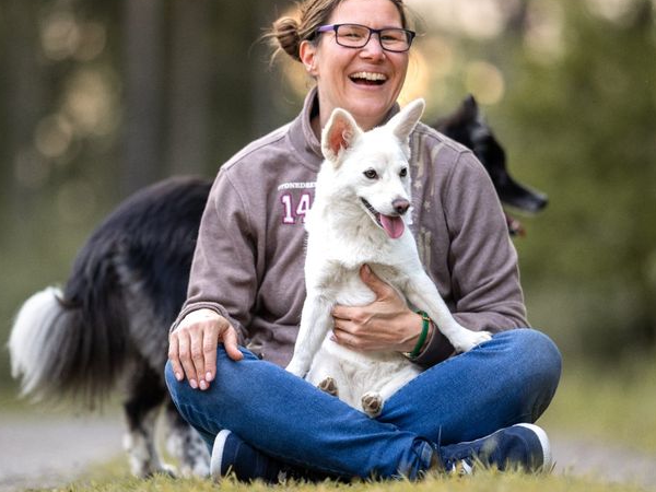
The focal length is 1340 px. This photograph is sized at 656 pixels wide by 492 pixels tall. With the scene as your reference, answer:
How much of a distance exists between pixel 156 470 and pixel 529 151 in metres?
9.78

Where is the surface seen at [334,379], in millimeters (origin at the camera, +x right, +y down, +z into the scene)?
(19, 431, 4312)

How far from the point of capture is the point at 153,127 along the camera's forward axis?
73.0ft

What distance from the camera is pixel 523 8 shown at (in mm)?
18751

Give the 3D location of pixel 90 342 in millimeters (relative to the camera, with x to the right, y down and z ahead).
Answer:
(-1083, 441, 6092)

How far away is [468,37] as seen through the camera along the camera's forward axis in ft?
64.0

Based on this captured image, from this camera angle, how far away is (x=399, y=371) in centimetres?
436

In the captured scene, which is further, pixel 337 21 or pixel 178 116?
pixel 178 116

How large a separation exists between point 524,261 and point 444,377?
36.4 ft

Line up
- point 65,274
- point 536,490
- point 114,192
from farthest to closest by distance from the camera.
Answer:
point 114,192, point 65,274, point 536,490

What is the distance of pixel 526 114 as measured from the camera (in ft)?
49.3

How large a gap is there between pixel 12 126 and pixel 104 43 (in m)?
2.75

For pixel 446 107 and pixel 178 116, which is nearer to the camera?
pixel 446 107

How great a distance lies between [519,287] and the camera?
4.61 metres

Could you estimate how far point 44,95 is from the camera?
89.1ft

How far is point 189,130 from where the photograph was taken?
78.2 feet

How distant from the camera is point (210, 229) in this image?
4592mm

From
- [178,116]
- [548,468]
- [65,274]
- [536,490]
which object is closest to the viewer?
[536,490]

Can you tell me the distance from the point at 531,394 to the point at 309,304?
2.49ft

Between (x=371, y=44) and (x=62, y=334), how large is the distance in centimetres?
228

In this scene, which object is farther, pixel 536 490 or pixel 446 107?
pixel 446 107

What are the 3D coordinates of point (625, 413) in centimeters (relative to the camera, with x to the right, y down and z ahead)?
(242, 136, 1089)

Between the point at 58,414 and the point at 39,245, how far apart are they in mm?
4833
